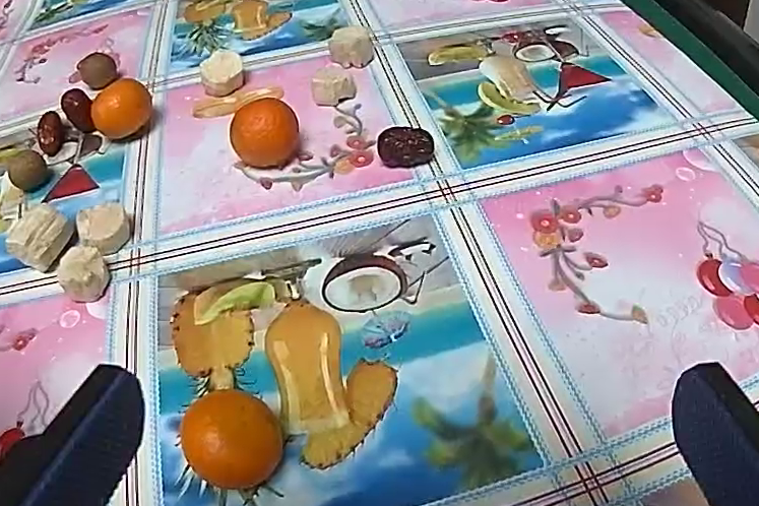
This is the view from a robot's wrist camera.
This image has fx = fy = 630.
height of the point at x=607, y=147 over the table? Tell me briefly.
Its height is 0.0 inches.
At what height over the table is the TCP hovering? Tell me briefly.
I'd estimate 2.6 inches.
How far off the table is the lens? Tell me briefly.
The camera is at 7.0 inches.
